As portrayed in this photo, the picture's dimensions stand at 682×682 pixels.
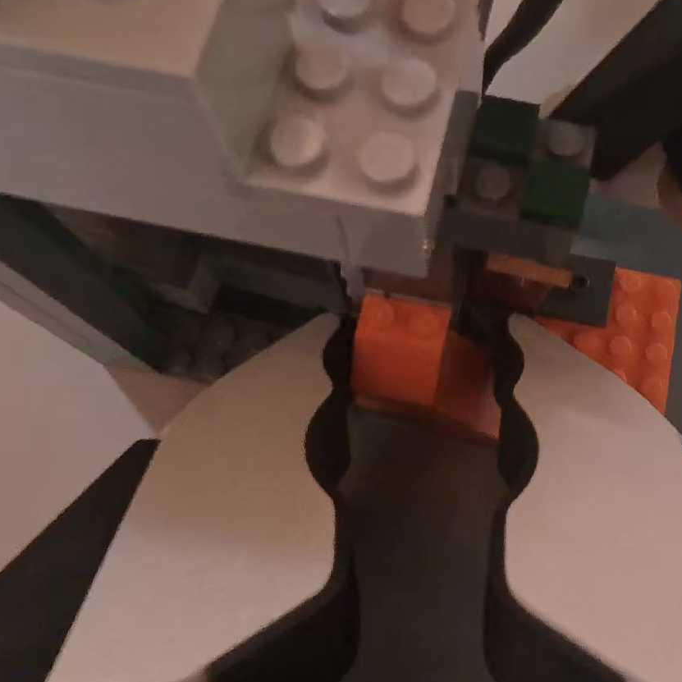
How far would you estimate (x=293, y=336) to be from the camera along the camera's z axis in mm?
119

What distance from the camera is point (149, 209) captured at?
73 mm

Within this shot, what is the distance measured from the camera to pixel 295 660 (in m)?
0.068

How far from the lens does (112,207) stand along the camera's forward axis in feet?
0.246

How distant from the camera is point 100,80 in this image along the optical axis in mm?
55
